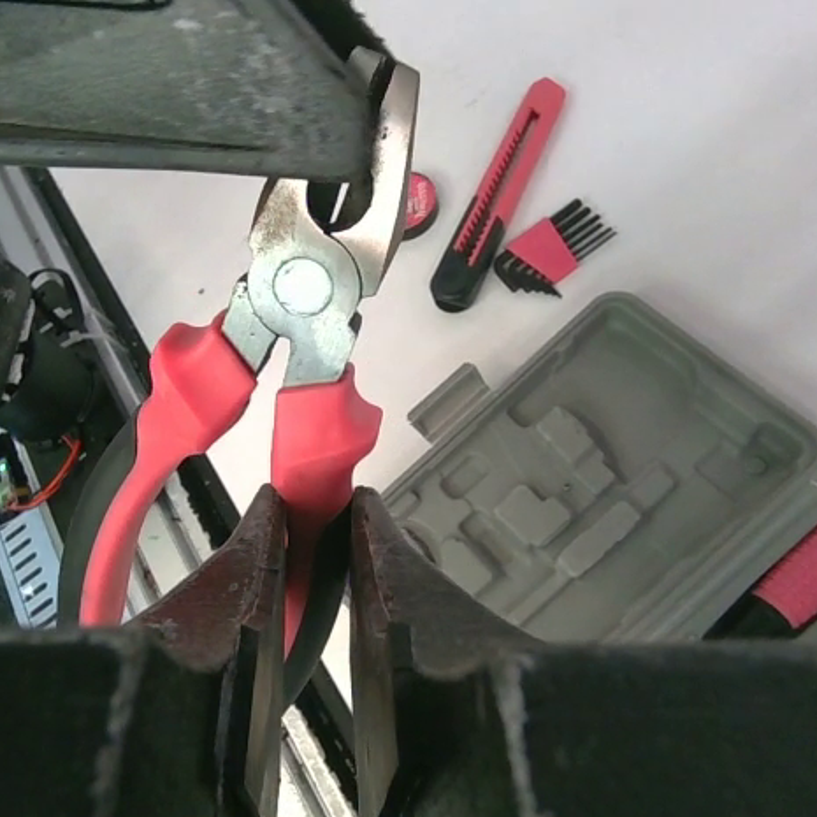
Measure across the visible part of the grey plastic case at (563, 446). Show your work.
Real size ≈ 14.9 cm
Edges: (464, 367), (744, 591)
Size in the image = sqrt((744 - 464)^2 + (591 - 367)^2) = 359 px
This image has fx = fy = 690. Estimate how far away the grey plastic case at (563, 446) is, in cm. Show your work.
Depth = focal length * real size / size in the image = 690 * 14.9 / 359 = 28.6 cm
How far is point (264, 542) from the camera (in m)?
0.108
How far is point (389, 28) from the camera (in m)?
0.479
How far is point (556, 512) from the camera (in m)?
0.312
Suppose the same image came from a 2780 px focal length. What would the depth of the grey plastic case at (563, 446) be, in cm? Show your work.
Depth = focal length * real size / size in the image = 2780 * 14.9 / 359 = 115.4 cm
